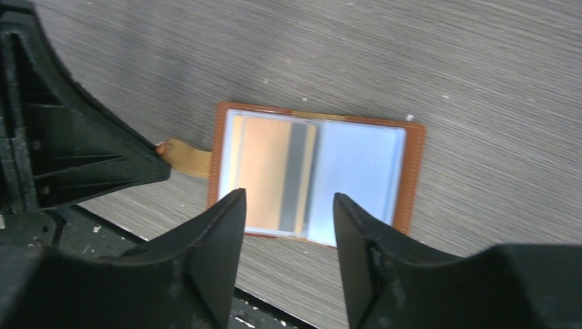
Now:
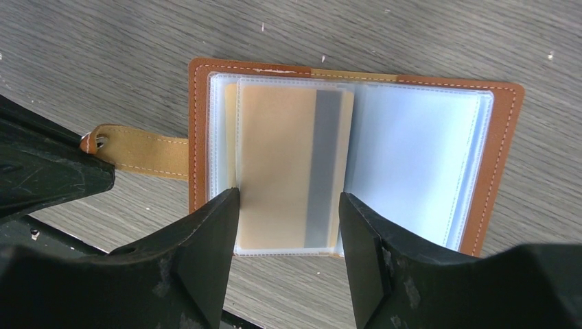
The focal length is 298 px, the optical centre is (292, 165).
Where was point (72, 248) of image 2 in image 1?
[123, 238]
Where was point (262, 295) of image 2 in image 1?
[264, 272]
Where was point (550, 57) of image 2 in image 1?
[445, 97]
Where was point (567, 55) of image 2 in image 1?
[455, 95]
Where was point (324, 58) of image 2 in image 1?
[305, 99]
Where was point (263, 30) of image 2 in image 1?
[266, 82]
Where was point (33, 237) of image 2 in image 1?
[95, 230]
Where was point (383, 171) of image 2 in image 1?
[346, 172]
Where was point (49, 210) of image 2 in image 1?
[109, 208]
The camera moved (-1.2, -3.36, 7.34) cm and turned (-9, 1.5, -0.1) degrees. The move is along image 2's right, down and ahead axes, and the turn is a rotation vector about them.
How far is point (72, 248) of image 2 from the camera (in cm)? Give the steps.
Same point in image 1: (123, 238)
Lens distortion: small
Corrected for the turn = (123, 238) rotated by (9, -1.5, 0.1) degrees = (117, 190)
Shift in y = 190 - 248 = -58 px
Pixels from centre = 190 - 165 = 25 px
Depth = (focal length * move down - pixels from centre * move ahead) / shift = (298 * (-3.36) - 25 * 7.34) / (-58) = (-1001.28 - 183.5) / (-58) = -1184.78 / (-58) = 20.4 cm
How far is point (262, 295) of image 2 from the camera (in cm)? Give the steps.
Same point in image 1: (264, 272)
Lens distortion: small
Corrected for the turn = (264, 272) rotated by (9, -1.5, 0.1) degrees = (257, 222)
Shift in y = 222 - 295 = -73 px
Pixels from centre = 222 - 165 = 57 px
Depth = (focal length * move down - pixels from centre * move ahead) / shift = (298 * (-3.36) - 57 * 7.34) / (-73) = (-1001.28 - 418.38) / (-73) = -1419.66 / (-73) = 19.4 cm
